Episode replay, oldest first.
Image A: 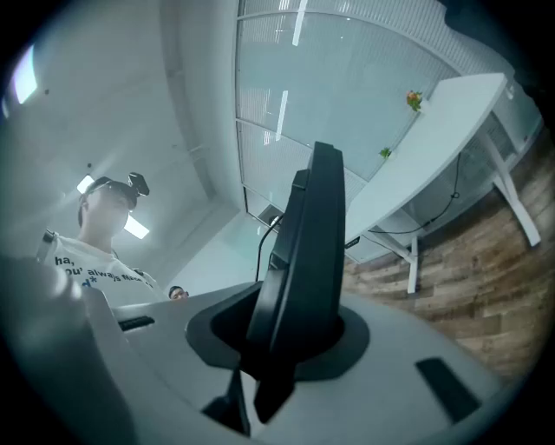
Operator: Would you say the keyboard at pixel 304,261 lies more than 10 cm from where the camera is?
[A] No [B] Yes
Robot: [A]
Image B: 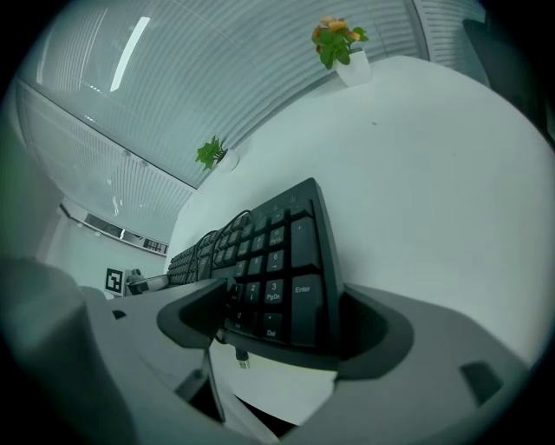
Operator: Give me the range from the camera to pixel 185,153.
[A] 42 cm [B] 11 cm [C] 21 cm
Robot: [A]
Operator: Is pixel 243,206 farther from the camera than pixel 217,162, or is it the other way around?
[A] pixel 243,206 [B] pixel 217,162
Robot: [B]
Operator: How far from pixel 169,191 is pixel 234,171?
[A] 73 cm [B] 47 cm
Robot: [B]
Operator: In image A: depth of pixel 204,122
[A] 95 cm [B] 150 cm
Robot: [B]
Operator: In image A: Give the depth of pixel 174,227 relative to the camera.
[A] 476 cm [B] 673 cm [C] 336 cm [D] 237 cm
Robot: [D]
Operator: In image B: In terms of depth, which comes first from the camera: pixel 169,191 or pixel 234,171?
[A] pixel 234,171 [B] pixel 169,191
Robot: [A]
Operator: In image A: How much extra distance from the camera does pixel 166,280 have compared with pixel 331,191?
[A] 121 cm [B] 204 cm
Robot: [B]
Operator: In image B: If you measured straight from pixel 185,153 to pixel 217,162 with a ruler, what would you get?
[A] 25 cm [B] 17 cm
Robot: [A]
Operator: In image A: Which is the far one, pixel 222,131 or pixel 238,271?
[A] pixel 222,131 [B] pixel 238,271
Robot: [B]
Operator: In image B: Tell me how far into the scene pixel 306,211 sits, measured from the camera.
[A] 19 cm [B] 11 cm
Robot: [B]
